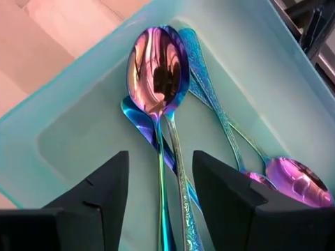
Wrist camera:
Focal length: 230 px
Prompt: is the light green tray at (62, 139) left of the jaws
True or false?
Response: true

Prompt: How far must I push the gripper forward so the fingertips line up with the light green tray at (62, 139)?
Response: 2.5 inches

